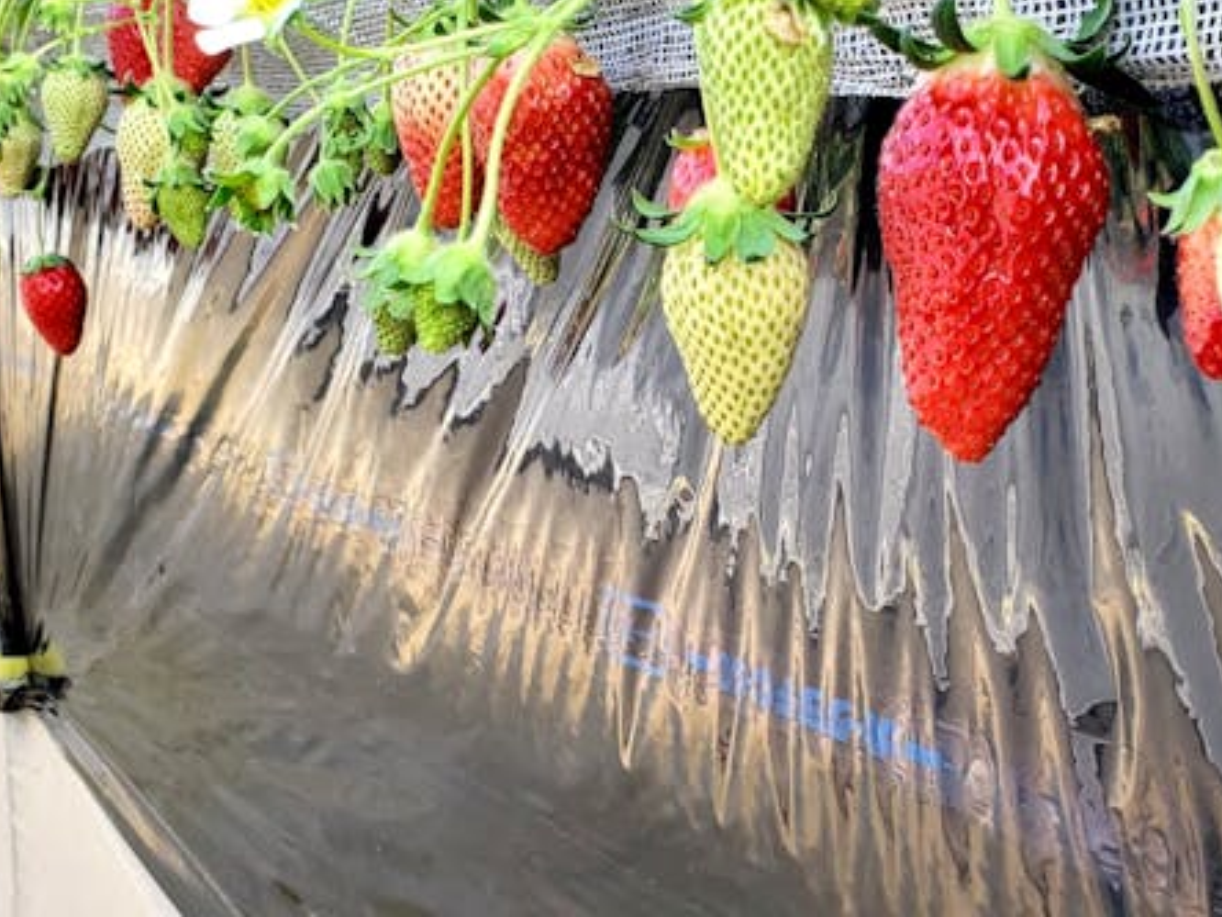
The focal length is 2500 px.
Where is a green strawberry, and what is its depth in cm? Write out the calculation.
Pixel: (733, 304)
Edges: (722, 177), (741, 441)
Span in the image = √((741 − 722)² + (441 − 177)²) = 265 px
Actual span ≈ 3.7 cm
Distance from the camera = focal length × actual span ÷ span in the image = 2500 × 3.7 ÷ 265 = 34.9 cm
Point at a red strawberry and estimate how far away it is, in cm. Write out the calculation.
Pixel: (986, 238)
Edges: (961, 458), (994, 61)
Span in the image = √((994 − 961)² + (458 − 61)²) = 398 px
Actual span ≈ 5.4 cm
Distance from the camera = focal length × actual span ÷ span in the image = 2500 × 5.4 ÷ 398 = 33.9 cm
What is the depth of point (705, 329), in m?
0.35
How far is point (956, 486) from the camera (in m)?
0.50
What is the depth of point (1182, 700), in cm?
44.4
